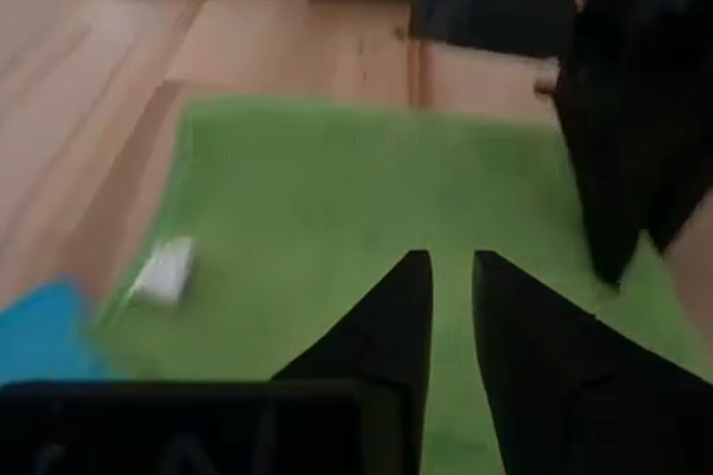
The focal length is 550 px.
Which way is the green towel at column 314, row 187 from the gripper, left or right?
Left

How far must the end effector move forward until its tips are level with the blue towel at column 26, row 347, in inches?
About 2.2 inches

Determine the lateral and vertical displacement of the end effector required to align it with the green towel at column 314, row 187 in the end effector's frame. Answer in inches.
2.1 inches to the left and 1.0 inches down

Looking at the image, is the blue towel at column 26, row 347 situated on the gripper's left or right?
Left

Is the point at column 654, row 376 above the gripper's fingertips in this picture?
No

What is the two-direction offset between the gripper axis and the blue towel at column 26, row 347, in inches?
5.5 inches to the left and 2.3 inches down

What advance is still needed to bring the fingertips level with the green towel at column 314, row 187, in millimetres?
About 127 millimetres

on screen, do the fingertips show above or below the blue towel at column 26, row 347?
Above

